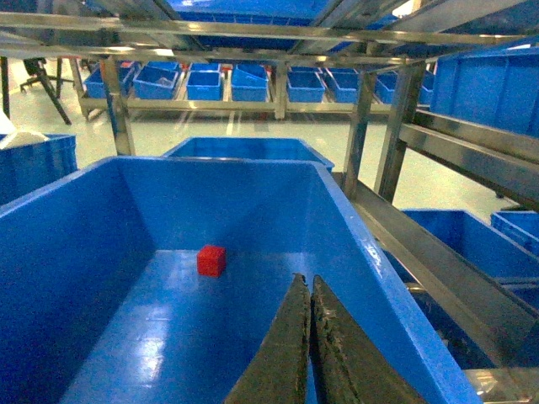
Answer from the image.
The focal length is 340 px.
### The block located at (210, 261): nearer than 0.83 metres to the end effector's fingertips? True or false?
true

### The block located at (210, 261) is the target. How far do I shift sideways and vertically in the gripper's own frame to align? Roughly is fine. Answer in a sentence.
Go 0.12 metres left and 0.26 metres down.

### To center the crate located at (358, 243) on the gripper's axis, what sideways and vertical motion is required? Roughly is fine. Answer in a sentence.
Shift 0.06 metres right and 0.09 metres down.

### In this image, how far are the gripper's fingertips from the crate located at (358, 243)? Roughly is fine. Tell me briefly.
0.18 metres away.

